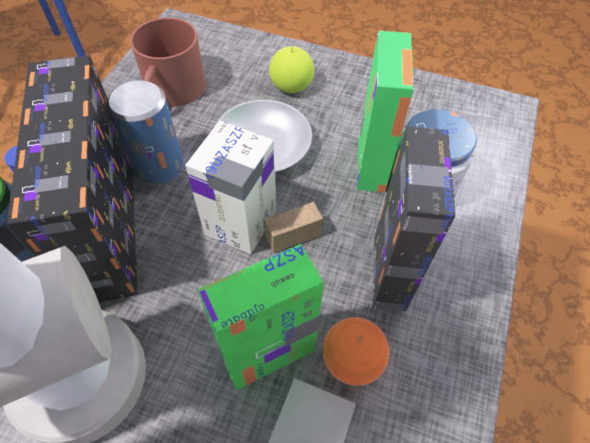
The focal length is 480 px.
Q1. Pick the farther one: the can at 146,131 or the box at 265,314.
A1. the can

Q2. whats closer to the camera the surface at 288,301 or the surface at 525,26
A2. the surface at 288,301

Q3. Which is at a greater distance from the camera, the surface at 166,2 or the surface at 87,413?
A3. the surface at 166,2

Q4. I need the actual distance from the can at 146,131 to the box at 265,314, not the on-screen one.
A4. 11.4 inches

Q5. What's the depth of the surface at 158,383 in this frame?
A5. 19.3 inches

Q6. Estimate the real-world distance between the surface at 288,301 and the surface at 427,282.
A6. 9.7 inches

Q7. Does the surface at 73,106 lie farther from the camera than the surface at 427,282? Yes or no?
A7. no

